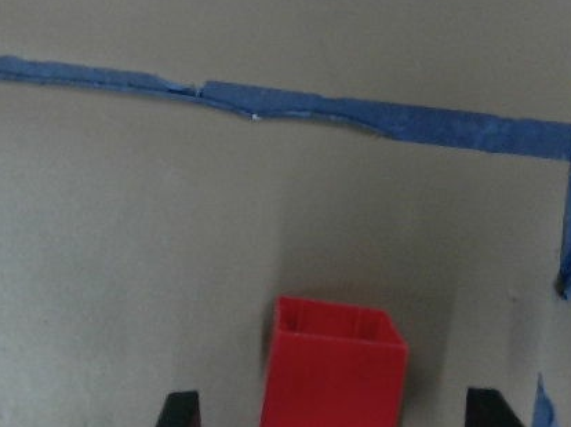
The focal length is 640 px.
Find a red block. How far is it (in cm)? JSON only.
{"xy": [333, 412], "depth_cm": 14.7}
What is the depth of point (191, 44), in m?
0.17
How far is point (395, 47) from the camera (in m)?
0.17
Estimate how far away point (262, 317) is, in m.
0.18
